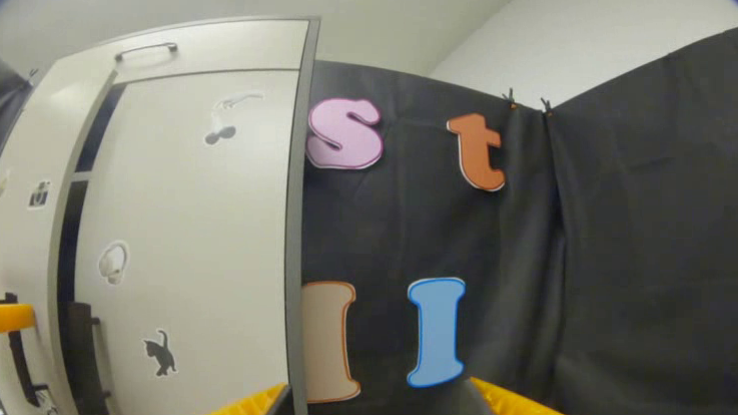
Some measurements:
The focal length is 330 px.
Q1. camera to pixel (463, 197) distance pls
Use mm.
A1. Pixel (463, 197) sits about 792 millimeters away.

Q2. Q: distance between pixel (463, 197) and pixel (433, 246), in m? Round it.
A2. 0.17 meters or so.

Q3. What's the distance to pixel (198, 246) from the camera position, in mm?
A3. About 292 millimeters from the camera.

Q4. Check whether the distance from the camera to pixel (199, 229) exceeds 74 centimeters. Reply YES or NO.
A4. NO

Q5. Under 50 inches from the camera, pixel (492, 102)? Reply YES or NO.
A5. YES

